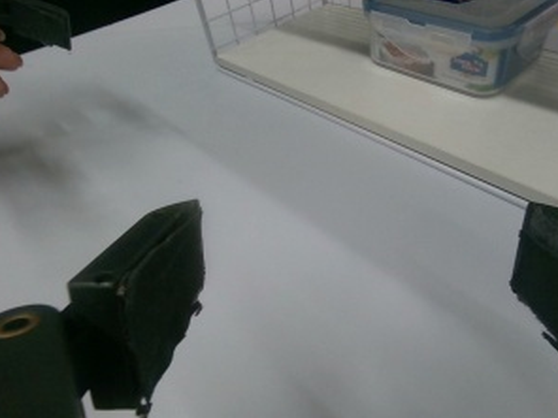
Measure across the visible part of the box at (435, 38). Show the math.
Actual size ≈ 12.0 cm
Opposite edges: (372, 38), (545, 38)
Size in pixels = 545 - 372 = 173 px
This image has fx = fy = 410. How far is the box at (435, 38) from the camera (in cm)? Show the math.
Depth = focal length × actual size / size in pixels = 410 × 12.0 / 173 = 28.4 cm
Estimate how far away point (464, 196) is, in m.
0.240
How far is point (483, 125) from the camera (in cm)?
26.4
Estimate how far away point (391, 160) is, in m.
0.271
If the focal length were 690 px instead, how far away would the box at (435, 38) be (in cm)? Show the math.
Depth = focal length × actual size / size in pixels = 690 × 12.0 / 173 = 47.9 cm
